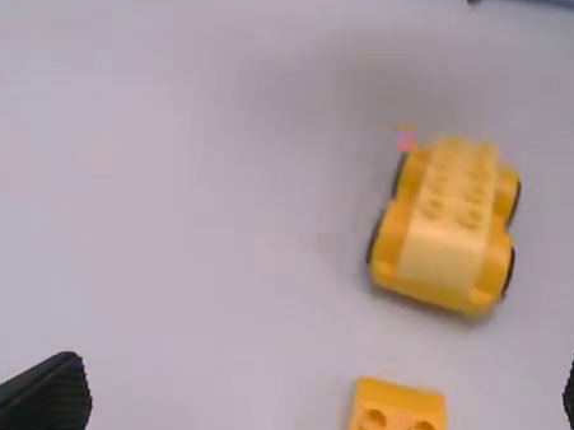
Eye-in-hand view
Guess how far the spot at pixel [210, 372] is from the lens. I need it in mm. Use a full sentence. The spot at pixel [210, 372] sits 203mm from the camera.
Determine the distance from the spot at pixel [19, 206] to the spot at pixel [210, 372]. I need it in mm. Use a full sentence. The actual distance between the spot at pixel [19, 206] and the spot at pixel [210, 372] is close to 142mm.
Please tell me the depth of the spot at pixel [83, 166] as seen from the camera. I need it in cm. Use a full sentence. Relative to the camera, the spot at pixel [83, 166] sits at a depth of 28.8cm.
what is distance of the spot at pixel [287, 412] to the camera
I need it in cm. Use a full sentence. The depth of the spot at pixel [287, 412] is 19.1cm.
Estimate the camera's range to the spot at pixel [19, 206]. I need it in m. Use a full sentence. The estimated depth of the spot at pixel [19, 206] from the camera is 0.266m.
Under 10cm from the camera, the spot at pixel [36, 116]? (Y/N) N
